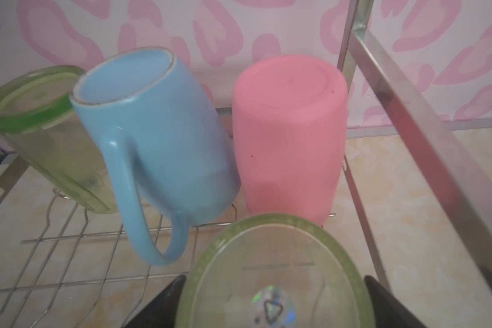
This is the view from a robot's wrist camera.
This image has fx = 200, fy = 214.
### To check whether a tray fits between them, you run a ruler from the light-blue mug toward the pink cup. Which way in the picture does it point, right or left?
A: left
B: right
B: right

### With columns numbered from the left edge, is the column shift that would bring the light-blue mug to the centre positive or negative?
A: negative
B: positive
B: positive

